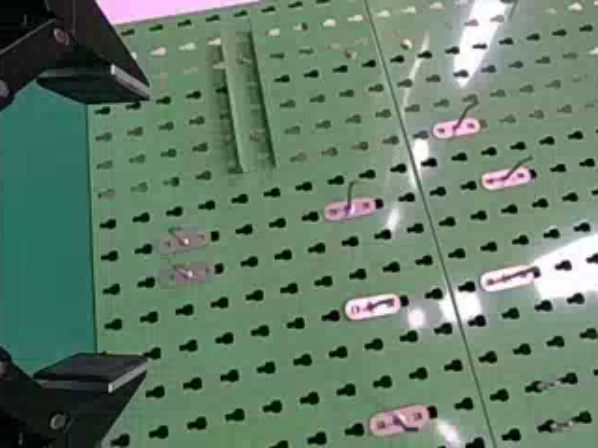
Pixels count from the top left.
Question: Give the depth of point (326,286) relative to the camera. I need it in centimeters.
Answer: 62.5 centimeters

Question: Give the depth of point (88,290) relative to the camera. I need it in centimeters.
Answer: 61.2 centimeters

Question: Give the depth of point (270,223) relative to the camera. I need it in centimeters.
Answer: 63.8 centimeters

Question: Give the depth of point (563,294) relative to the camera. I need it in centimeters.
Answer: 57.3 centimeters

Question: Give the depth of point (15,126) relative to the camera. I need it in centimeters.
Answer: 51.0 centimeters

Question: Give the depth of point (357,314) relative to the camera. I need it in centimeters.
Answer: 58.2 centimeters

